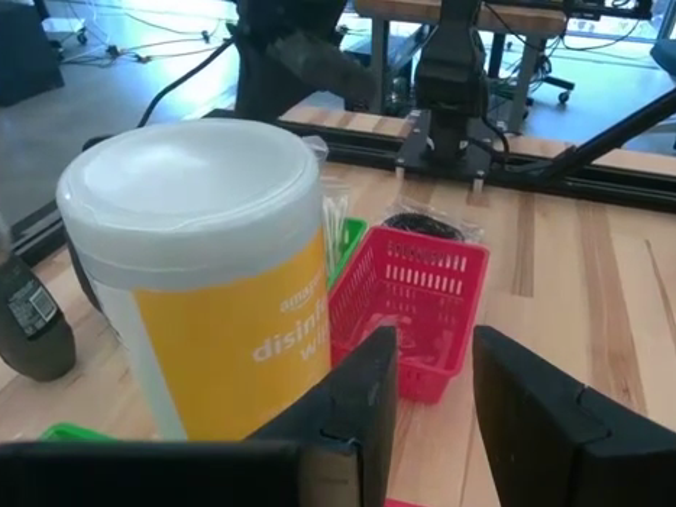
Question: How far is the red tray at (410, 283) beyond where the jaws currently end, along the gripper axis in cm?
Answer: 33.6

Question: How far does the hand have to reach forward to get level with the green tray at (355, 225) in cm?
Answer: 34.5

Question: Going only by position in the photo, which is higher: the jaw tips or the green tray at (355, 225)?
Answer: the green tray at (355, 225)

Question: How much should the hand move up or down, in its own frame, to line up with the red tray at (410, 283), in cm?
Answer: down by 12.1

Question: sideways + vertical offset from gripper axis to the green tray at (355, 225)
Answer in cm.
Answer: left by 5.3, down by 6.4

